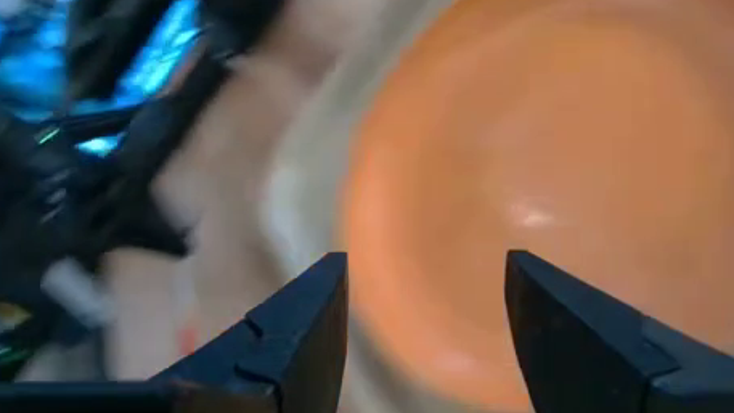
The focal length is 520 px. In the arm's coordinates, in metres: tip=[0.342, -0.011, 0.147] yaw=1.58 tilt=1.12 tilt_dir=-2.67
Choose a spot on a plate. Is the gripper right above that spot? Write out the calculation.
Plate: pixel (615, 166)
Going straight down, the gripper lands at: (668, 388)
Error right in the picture ≈ 0.006 m (measured parallel to the ground, though from here the point appears left of the landing spot)
Error up in the picture ≈ 0.101 m
Picture right, in the arm's axes = (cos(yaw), sin(yaw)) = (cos(1.58), sin(1.58)) = (-0.009, 1.000)
Picture up, in the arm's axes = (-sin(yaw), cos(yaw)) = (-1.000, -0.009)
Move = error right * picture right + error up * picture up = 0.006 * (-0.009, 1.000) + 0.101 * (-1.000, -0.009) = (-0.101, 0.005) m
Target = tip + move = (0.342, -0.011) + (-0.101, 0.005) = (0.241, -0.006) m
Distance to move = sqrt((-0.101)^2 + 0.005^2) = 0.101 m
Lined up (within 0.02 m)? 0.101 >= 0.02, so no
